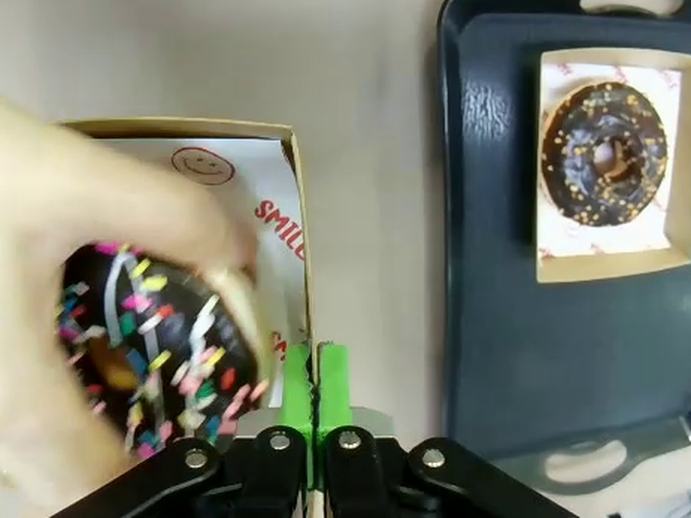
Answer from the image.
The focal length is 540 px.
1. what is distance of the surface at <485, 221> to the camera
roughly 35.3 centimetres
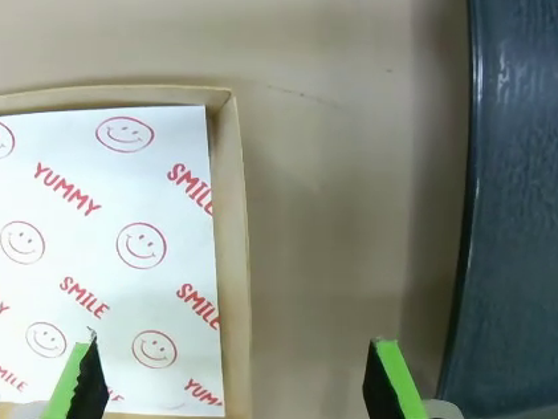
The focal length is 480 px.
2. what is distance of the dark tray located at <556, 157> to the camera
roughly 15.4 centimetres
